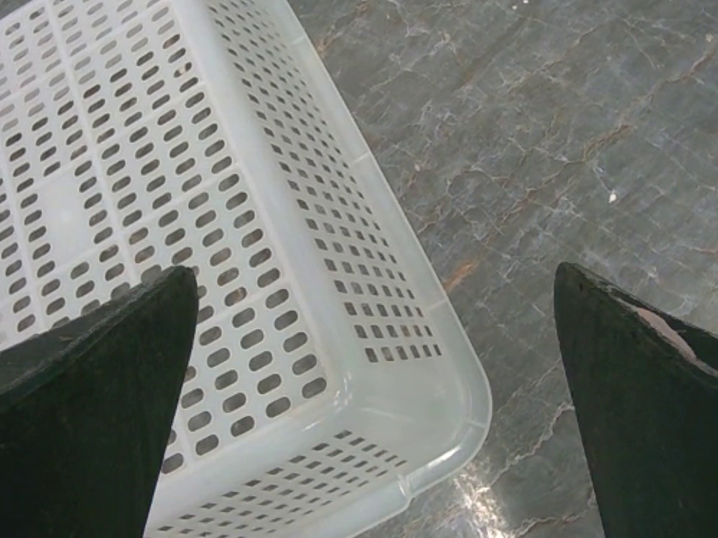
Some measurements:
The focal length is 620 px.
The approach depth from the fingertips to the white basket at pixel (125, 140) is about 12 cm.
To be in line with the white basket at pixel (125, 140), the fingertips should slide 11 cm to the left.
